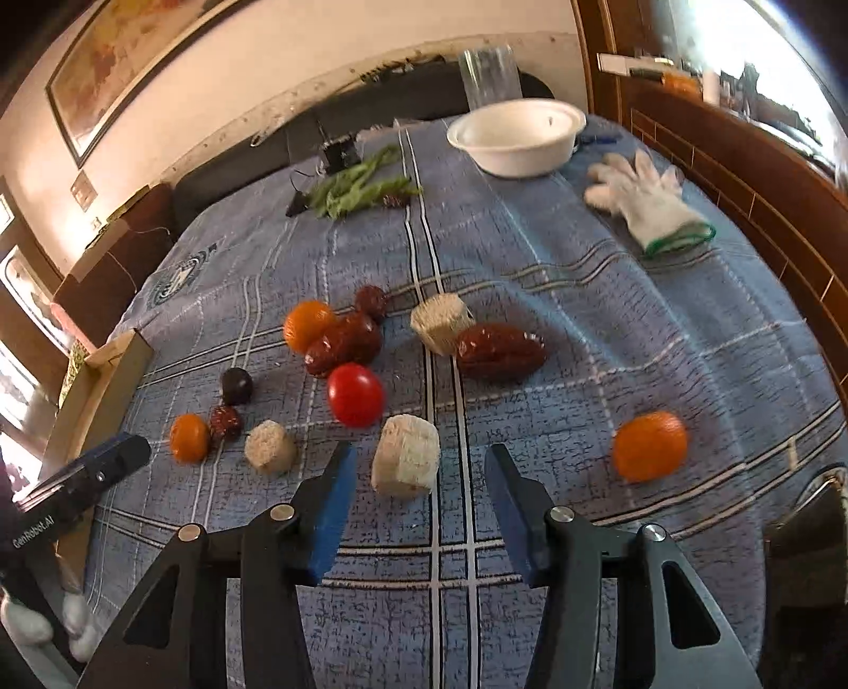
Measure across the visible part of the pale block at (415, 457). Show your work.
True span: about 2.6 cm
Opposite edges: (375, 451), (439, 462)
Apparent span = sqrt((439 - 375)^2 + (462 - 451)^2) = 65 px
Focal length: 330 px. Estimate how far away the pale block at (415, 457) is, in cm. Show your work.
Distance = focal length * true span / apparent span = 330 * 2.6 / 65 = 13.2 cm
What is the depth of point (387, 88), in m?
0.902
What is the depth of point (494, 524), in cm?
11.9
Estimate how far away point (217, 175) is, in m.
1.128
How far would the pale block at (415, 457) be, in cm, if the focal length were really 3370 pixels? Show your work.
Distance = focal length * true span / apparent span = 3370 * 2.6 / 65 = 134.8 cm
